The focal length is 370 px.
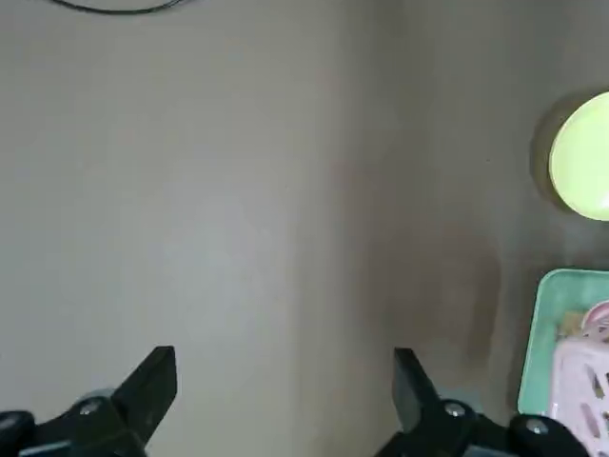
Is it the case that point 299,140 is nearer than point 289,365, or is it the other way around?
point 299,140

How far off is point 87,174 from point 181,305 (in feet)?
0.804

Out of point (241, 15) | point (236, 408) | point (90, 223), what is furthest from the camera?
point (236, 408)

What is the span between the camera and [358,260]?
1.886 ft

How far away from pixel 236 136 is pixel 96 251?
0.934ft

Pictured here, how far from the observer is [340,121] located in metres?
0.542

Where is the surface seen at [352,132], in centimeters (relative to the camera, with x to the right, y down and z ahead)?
(6.8, -14.9, 54.5)

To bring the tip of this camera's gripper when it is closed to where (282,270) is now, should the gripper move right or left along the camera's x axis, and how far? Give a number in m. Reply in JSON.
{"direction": "left", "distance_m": 0.029}

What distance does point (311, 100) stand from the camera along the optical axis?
537 mm

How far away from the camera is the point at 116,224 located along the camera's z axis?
56.7 centimetres

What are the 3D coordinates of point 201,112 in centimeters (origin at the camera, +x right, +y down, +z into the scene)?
(-15.4, -17.8, 54.1)

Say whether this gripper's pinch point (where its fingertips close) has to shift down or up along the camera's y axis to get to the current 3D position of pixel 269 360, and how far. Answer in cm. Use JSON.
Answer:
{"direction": "down", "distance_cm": 15.6}

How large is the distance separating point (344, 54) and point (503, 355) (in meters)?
0.534

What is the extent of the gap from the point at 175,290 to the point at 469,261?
464mm

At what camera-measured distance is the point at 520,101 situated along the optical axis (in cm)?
53.6

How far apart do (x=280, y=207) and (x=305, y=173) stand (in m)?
0.063

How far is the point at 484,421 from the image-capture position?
98 mm

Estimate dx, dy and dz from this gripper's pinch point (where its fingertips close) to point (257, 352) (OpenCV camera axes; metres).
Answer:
(-0.071, 0.143, 0.444)

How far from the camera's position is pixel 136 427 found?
110 mm

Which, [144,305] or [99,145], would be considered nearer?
[99,145]

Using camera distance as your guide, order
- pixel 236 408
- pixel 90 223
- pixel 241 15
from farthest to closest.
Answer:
pixel 236 408 → pixel 90 223 → pixel 241 15

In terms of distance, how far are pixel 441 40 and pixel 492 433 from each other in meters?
0.560

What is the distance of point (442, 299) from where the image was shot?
0.584m

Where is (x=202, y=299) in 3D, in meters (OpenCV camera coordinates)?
(-0.165, 0.104, 0.586)

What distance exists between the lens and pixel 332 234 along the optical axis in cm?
56.8

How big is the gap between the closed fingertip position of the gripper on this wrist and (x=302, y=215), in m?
0.415
